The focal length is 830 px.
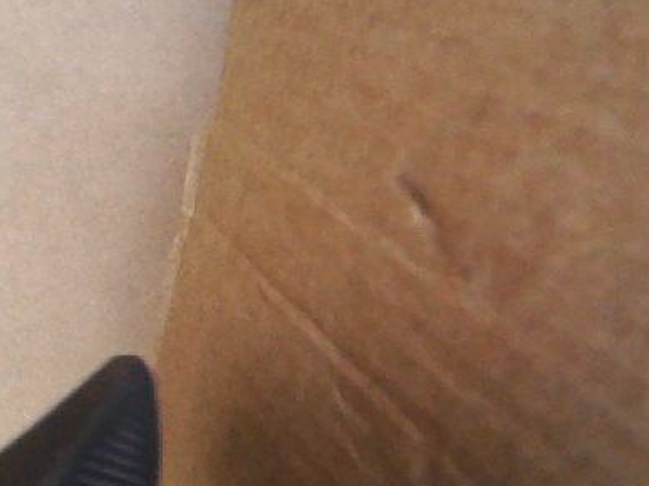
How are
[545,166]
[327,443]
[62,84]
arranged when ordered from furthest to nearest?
[62,84] → [327,443] → [545,166]

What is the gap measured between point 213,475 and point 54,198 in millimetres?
69

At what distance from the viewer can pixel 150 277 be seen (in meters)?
0.176

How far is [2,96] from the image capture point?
0.168 meters

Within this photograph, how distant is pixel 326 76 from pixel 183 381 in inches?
2.77

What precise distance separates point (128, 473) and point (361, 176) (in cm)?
4.8

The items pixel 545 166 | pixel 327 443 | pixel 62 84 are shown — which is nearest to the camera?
pixel 545 166

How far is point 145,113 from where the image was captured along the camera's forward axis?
0.546 ft

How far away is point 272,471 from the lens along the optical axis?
0.121 meters

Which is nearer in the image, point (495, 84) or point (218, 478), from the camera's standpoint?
point (495, 84)

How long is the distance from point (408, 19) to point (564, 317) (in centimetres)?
4.3

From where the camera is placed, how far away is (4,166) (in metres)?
0.173

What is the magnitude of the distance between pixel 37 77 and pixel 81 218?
30 millimetres

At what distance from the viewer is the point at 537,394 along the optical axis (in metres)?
0.076

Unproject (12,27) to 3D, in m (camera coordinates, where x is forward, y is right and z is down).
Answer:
(0.164, -0.062, -0.043)

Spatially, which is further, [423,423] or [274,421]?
[274,421]

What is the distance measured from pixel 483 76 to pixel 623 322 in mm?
30

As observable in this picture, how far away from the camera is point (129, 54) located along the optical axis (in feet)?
0.536

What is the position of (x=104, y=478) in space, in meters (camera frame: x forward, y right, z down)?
(0.099, -0.025, 0.027)

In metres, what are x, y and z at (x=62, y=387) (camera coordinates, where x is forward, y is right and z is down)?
(0.185, -0.057, 0.032)

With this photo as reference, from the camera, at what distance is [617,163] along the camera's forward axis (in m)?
0.070

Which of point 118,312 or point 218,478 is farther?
point 118,312

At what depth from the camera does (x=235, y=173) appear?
144 millimetres
